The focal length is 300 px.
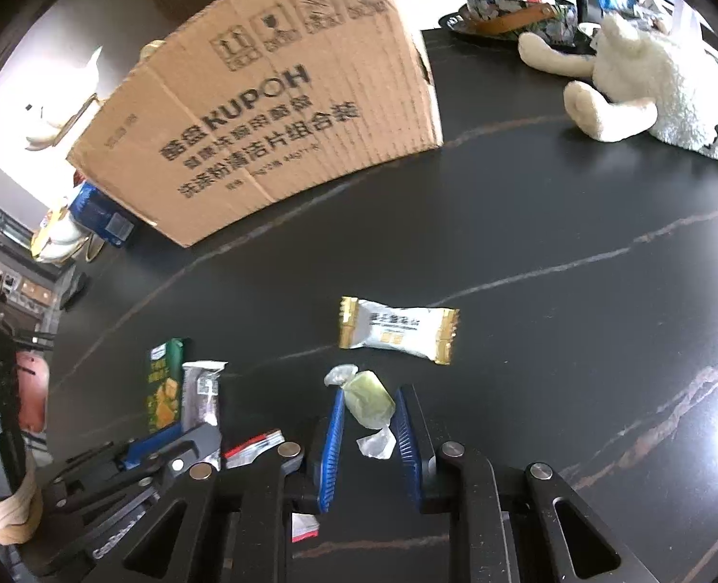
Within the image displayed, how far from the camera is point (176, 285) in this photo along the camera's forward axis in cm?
22.7

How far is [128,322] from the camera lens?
24.3 cm

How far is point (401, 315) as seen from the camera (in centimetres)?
13.7

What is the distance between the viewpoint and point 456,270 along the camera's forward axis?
14.8 centimetres

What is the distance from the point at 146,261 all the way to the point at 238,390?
219mm

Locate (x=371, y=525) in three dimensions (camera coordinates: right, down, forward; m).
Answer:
(0.005, 0.112, 0.109)

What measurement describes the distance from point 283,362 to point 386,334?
0.210 feet

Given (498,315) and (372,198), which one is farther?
(372,198)

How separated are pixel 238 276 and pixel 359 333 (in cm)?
10.9

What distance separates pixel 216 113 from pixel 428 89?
0.399ft

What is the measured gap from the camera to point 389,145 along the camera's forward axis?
7.05 inches

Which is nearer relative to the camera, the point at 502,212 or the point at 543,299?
the point at 543,299

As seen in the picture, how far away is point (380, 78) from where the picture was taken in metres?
0.131

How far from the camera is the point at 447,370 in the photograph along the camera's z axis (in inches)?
5.11

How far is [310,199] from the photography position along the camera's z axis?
20.5 centimetres

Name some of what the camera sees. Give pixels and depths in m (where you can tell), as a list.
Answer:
- white plush toy (654, 88)
- green twist-wrapped candy (368, 403): 0.125 m
- bowl (514, 14)
- white-and-gold candy bar (397, 329): 0.135 m

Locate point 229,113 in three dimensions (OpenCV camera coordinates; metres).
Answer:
(-0.074, -0.102, 0.135)
